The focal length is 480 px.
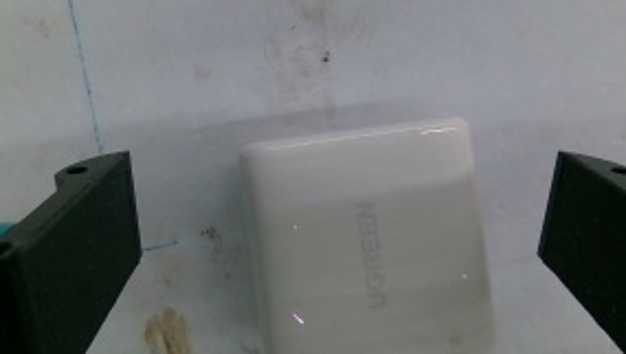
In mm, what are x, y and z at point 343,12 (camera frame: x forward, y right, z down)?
(120, 8, -42)

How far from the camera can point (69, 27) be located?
11.9cm

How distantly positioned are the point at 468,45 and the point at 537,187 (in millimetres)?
40

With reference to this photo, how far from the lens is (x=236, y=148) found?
12.0cm

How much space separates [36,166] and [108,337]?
0.048 meters

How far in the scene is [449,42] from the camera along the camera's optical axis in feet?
0.394

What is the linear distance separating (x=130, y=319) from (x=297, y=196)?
6.0 centimetres

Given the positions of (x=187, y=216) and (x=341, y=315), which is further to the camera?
(x=187, y=216)

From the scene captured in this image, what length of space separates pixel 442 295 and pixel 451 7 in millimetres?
71

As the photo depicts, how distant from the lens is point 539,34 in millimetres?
120

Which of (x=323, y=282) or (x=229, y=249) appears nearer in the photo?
(x=323, y=282)

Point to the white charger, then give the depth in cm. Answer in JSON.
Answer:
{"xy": [370, 256], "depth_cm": 9.4}

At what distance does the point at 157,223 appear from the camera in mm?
120

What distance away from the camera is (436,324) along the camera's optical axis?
9.4 centimetres

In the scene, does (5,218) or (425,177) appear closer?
(425,177)

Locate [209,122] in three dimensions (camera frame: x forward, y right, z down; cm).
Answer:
(12.0, -2.6, -1.4)

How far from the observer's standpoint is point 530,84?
0.395 ft

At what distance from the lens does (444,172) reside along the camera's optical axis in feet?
0.307
